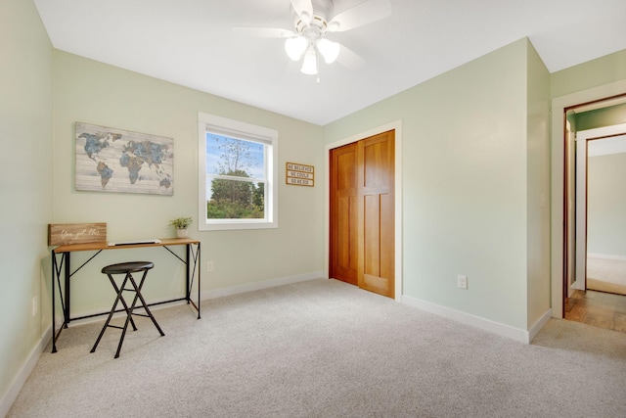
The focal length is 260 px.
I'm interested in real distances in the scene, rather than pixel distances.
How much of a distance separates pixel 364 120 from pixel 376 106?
0.80 feet

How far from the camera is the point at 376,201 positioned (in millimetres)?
3379

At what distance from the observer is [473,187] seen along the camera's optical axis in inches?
94.3

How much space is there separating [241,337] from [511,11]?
10.5 ft

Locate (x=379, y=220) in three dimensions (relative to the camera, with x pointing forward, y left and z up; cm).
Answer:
(333, -86, -15)

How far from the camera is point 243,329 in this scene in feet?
7.52

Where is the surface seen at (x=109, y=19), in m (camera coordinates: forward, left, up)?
(1.91, 1.52, 1.42)

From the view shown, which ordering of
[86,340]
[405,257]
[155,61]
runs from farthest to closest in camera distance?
[405,257]
[155,61]
[86,340]

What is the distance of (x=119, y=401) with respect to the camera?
55.2 inches

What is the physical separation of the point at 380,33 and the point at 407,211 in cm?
179

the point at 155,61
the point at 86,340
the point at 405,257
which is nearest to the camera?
the point at 86,340

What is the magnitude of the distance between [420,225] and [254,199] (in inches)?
85.3

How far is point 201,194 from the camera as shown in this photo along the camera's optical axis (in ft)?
9.86

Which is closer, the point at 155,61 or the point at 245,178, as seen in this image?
the point at 155,61

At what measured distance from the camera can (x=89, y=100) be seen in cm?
239

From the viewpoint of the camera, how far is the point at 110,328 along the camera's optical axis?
228 centimetres

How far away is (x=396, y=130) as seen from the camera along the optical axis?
3.06m

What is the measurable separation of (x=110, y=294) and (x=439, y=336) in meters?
3.06

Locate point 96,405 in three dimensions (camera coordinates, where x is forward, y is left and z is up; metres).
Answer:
(1.37, 1.16, -1.06)

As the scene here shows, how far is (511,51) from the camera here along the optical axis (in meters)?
2.16

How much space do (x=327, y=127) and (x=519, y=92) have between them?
254 centimetres

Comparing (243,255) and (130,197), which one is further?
(243,255)
